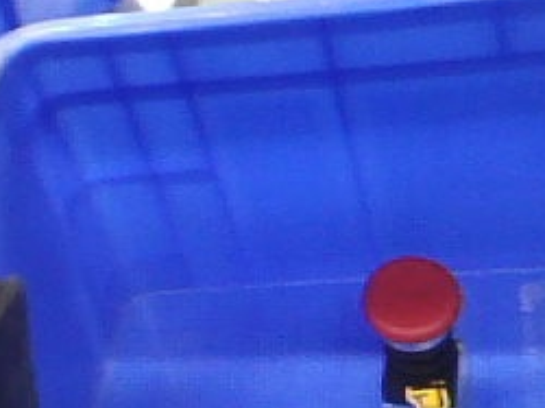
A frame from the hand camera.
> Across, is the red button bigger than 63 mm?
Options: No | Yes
No
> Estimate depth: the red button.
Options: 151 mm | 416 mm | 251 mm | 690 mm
416 mm
